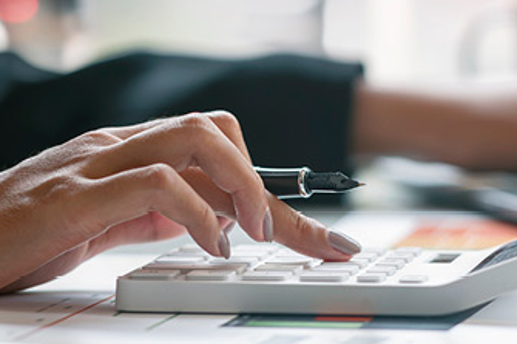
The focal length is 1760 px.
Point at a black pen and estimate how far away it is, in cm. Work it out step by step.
Location: (303, 182)
Edges: (258, 176), (361, 185)
Span in pixels = sqrt((361 - 258)^2 + (185 - 176)^2) = 103 px
Real span: about 3.7 cm
Depth = focal length * real span / span in pixels = 1760 * 3.7 / 103 = 63.2 cm
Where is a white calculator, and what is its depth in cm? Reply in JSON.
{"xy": [352, 278], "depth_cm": 60.3}
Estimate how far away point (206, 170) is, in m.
0.611
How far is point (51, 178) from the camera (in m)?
0.608
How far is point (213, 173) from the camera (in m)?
0.610
